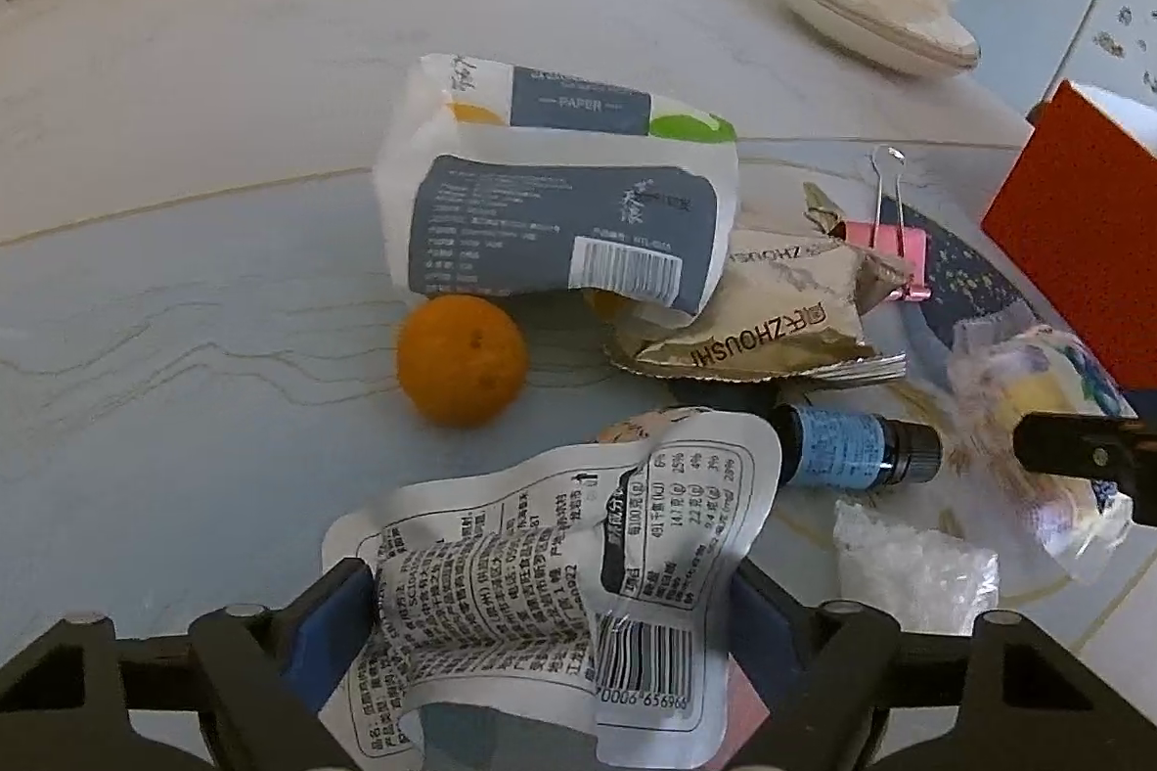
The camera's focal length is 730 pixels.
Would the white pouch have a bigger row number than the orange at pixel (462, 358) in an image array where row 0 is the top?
Yes.

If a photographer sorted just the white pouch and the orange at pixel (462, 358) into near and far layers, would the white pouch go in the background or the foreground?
The foreground.

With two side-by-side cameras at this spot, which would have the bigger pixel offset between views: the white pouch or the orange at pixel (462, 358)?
The white pouch.

